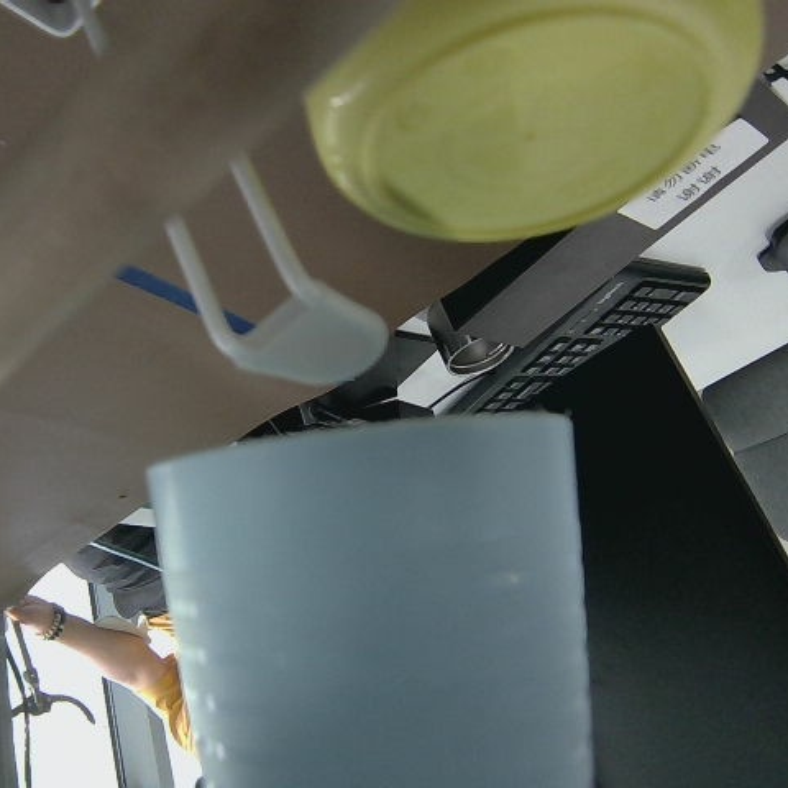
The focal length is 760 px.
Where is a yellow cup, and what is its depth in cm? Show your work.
Location: (478, 119)
Edges: (309, 120), (728, 120)
Size in pixels = 728 - 309 = 419 px
Real size ≈ 5.6 cm
Depth = focal length · real size / size in pixels = 760 · 5.6 / 419 = 10.2 cm
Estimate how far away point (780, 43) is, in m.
0.33
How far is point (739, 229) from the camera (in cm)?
66.2
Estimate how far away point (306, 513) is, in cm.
8.8
